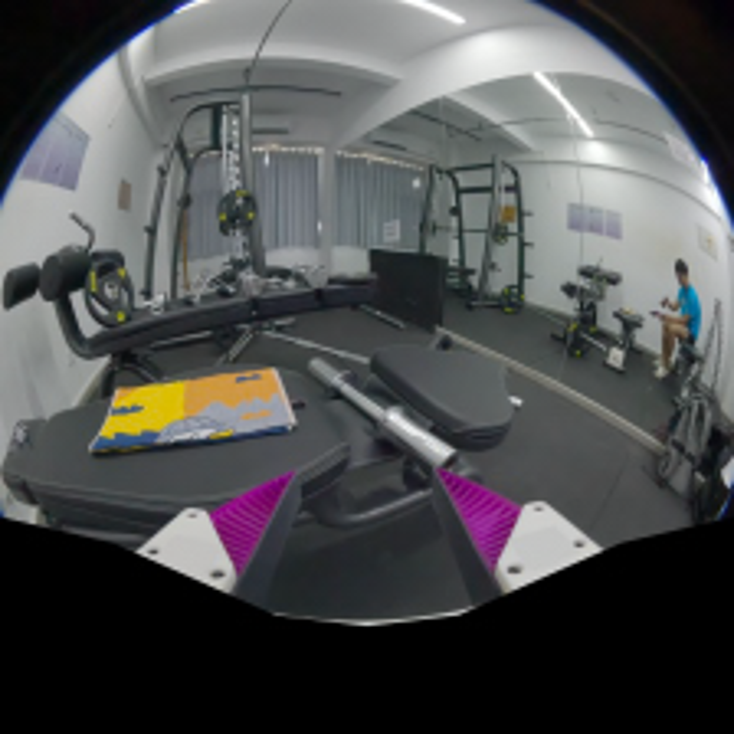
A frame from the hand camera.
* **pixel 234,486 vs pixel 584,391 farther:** pixel 584,391
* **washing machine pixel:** Not in the image
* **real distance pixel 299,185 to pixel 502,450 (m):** 4.9
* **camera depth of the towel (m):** 0.4
